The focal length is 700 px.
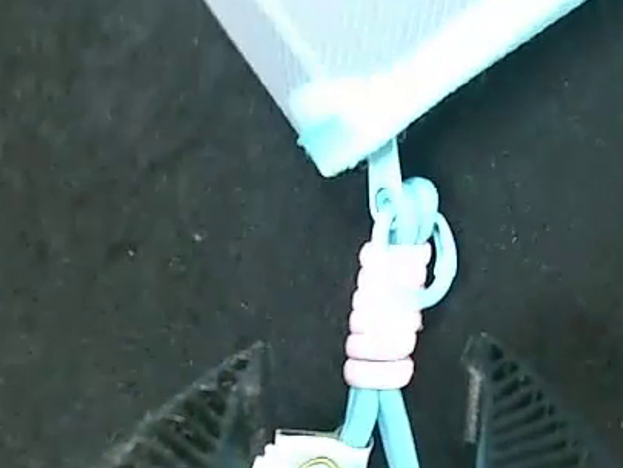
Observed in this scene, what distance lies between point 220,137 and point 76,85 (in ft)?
0.106

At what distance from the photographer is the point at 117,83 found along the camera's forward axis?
15.6cm

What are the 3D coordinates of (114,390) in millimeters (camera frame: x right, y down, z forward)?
(-46, 36, 161)

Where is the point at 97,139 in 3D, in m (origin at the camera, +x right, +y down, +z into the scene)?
(-0.047, -0.021, 0.156)

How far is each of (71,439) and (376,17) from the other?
118mm

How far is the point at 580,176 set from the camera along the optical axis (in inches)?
6.43

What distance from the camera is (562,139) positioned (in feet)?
0.534

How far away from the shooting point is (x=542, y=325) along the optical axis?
6.52 inches

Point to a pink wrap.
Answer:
(385, 320)

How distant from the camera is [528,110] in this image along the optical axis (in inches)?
6.37

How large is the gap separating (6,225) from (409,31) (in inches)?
3.87

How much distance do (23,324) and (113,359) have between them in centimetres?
2.1

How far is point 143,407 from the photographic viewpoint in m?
0.162

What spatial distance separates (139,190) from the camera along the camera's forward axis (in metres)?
0.158

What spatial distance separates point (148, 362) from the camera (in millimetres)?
161
